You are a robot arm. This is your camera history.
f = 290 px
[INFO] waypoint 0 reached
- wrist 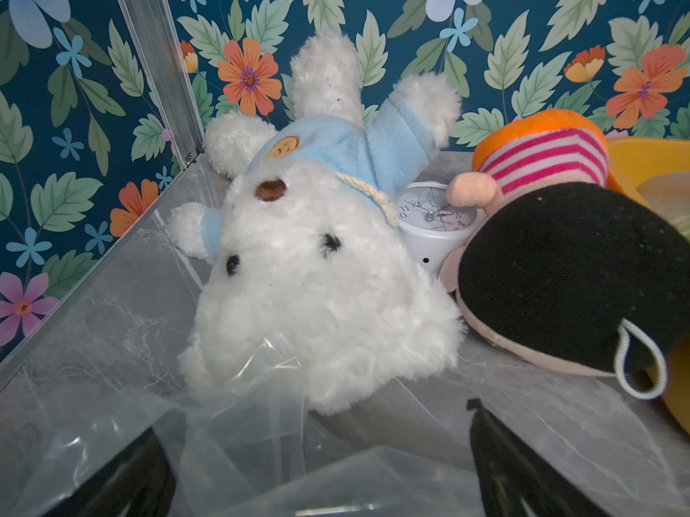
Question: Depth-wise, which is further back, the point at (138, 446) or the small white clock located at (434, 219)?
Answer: The small white clock located at (434, 219), I'd say.

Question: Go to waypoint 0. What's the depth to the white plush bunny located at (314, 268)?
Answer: It's roughly 128mm from the lens.

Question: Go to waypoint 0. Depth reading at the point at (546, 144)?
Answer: Looks like 200mm.

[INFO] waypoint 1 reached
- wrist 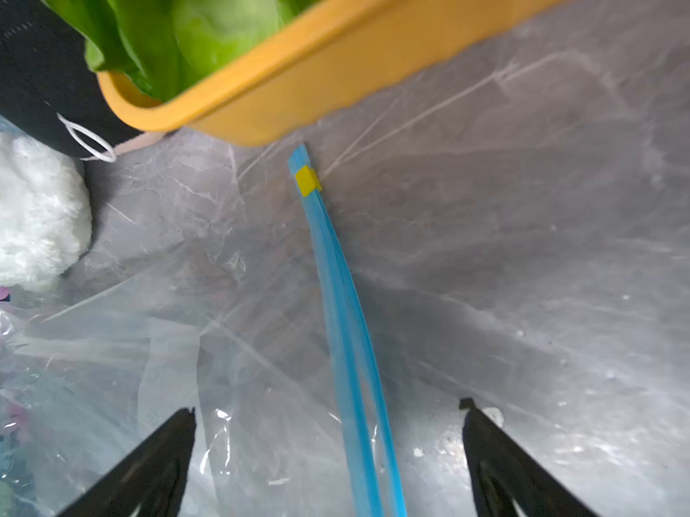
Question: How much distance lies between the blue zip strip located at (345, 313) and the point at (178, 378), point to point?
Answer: 148mm or so.

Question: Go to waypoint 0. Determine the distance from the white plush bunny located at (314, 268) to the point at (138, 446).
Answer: About 80mm apart.

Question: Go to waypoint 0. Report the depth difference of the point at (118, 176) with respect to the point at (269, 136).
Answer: Close to 46mm.

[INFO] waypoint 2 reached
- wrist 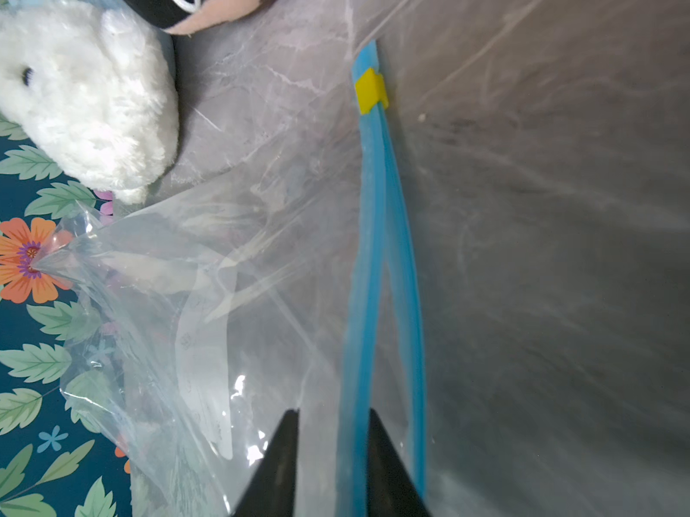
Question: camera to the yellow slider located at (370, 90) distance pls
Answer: That's 119mm.

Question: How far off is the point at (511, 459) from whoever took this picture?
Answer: Around 95mm.

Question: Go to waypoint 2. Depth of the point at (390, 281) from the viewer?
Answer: Depth: 118mm.

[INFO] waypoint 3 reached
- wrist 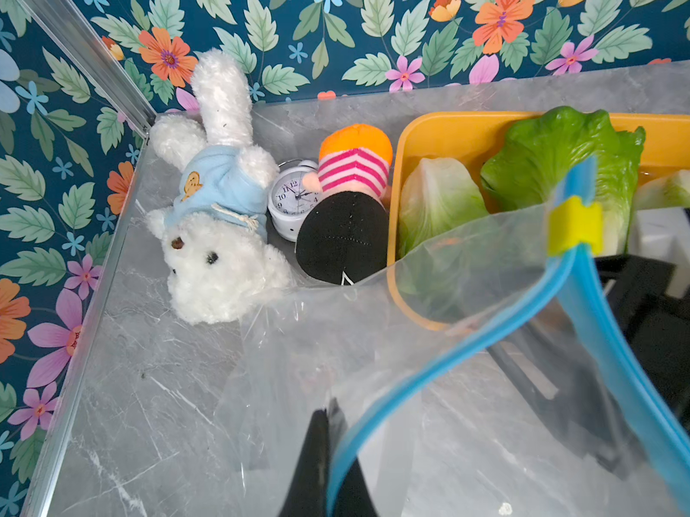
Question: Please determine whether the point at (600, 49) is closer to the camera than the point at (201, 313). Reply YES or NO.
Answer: NO.

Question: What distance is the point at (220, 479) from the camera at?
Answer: Roughly 299mm.

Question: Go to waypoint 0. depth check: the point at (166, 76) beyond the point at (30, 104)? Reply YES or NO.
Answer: YES.

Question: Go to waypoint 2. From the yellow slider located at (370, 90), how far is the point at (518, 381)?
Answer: Estimated: 113mm.

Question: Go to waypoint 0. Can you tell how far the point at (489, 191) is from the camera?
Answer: Around 212mm.

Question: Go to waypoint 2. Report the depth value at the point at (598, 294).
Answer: 82mm or so.

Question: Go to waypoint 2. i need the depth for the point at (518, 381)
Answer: Approximately 94mm.

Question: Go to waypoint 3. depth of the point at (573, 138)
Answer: About 298mm from the camera.

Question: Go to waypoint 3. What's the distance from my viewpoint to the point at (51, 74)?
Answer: The camera is 392mm from the point at (51, 74).

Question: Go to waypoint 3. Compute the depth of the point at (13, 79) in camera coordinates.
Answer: Looks like 350mm.

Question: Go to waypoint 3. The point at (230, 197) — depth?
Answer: Its depth is about 313mm.

